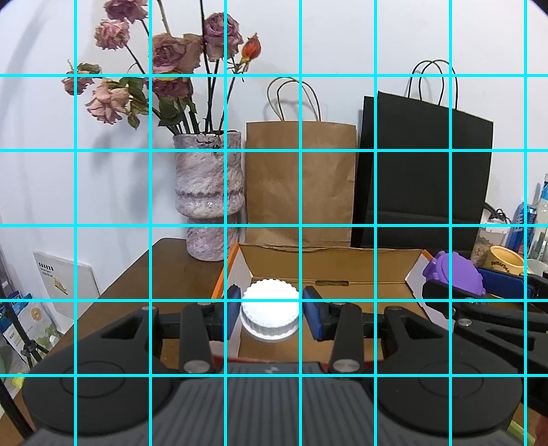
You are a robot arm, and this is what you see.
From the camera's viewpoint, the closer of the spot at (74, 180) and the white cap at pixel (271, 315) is the white cap at pixel (271, 315).
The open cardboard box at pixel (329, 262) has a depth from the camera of 421 mm.
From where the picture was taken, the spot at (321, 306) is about 114 mm away.
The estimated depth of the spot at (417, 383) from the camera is 47 mm.
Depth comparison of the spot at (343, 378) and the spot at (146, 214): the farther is the spot at (146, 214).
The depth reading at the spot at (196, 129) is 412 mm.
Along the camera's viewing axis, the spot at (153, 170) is 561 mm out.
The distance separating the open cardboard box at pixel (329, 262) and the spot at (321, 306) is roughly 316 mm.
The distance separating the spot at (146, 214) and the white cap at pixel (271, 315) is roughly 578 mm.
